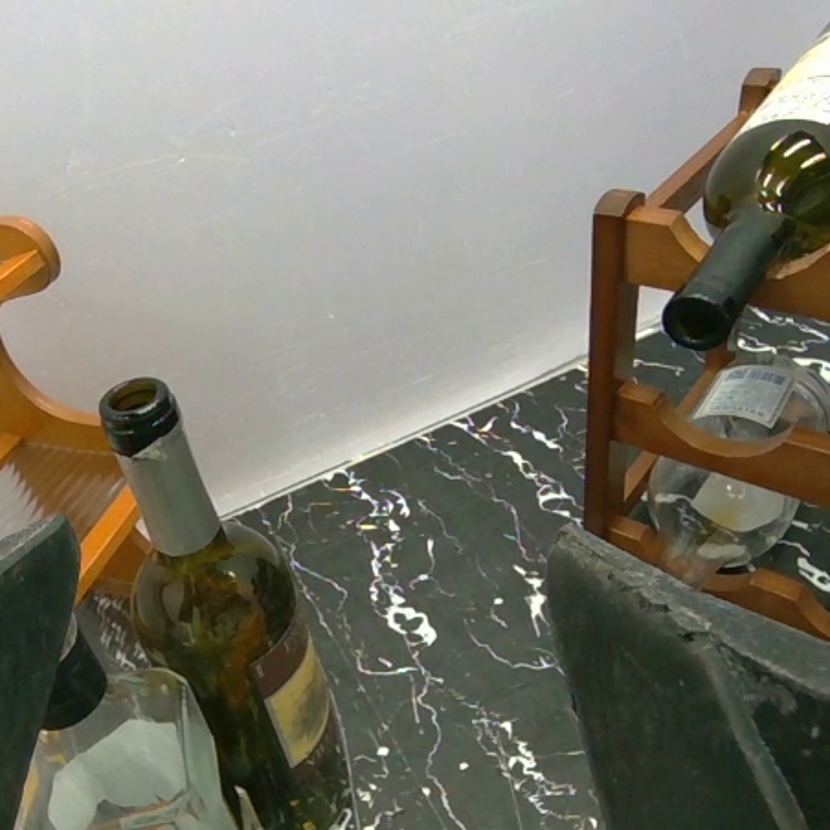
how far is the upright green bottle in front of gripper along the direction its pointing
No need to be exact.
I'd say 7 cm.
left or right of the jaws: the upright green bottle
Left, no doubt.
